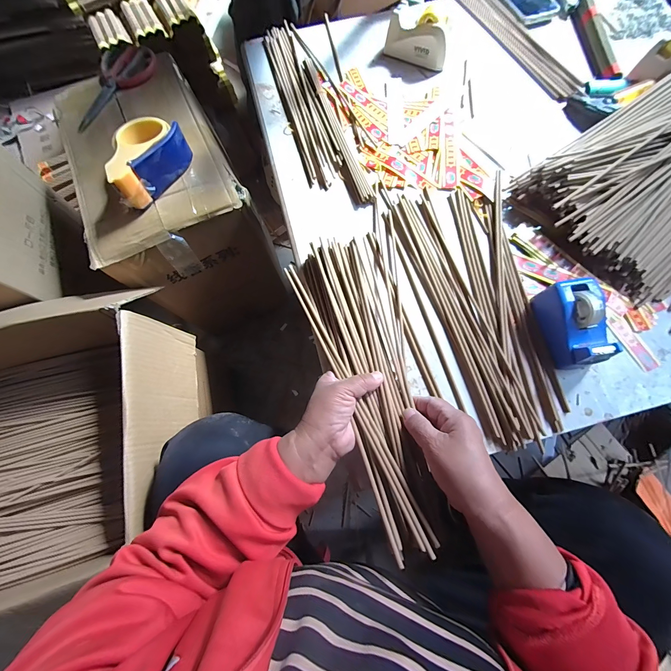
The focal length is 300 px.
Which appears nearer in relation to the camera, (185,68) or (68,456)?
(68,456)

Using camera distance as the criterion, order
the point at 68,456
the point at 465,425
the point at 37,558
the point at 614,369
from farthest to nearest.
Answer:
the point at 68,456 → the point at 37,558 → the point at 614,369 → the point at 465,425

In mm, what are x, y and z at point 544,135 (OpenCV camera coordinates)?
(333, -319, 477)

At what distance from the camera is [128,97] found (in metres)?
0.577

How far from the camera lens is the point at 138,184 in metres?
0.460

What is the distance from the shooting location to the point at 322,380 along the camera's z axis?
13.58 inches

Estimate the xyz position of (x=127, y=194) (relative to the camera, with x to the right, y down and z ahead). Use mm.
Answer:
(-316, -214, 455)

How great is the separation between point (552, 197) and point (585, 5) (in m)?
0.460

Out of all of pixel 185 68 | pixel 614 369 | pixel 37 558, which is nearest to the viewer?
pixel 614 369

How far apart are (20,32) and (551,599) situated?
6.267ft

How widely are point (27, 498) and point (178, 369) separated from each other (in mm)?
310

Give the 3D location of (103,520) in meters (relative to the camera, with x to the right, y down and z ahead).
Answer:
(-0.352, 0.280, 0.453)

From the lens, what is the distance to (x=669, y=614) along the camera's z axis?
0.941 ft

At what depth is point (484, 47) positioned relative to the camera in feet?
1.790

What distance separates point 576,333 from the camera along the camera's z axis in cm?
34.8

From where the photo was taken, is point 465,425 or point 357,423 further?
point 357,423

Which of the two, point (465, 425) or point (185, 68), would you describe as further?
point (185, 68)

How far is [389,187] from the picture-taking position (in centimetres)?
45.7

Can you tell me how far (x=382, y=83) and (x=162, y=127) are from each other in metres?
0.381

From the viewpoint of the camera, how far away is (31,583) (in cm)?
40.7

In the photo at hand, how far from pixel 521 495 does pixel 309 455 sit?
0.313 meters

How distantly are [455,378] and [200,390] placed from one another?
1.624 feet

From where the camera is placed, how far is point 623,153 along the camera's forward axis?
1.286 ft
